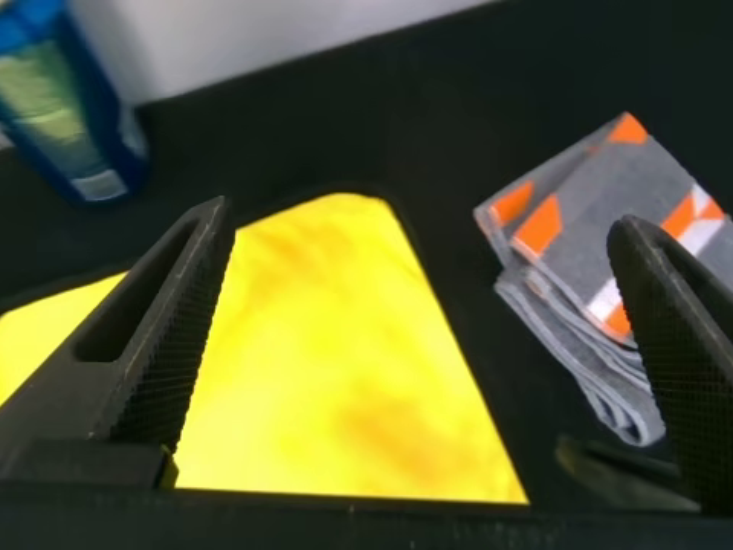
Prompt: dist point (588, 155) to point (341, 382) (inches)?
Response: 10.5 inches

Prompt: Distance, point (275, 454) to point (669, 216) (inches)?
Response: 12.6 inches

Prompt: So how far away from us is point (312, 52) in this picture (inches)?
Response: 15.3 inches

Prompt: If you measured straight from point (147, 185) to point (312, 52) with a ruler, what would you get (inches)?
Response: 6.5 inches

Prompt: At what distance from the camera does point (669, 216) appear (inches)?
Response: 14.0 inches

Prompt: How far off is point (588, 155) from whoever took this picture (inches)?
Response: 15.5 inches

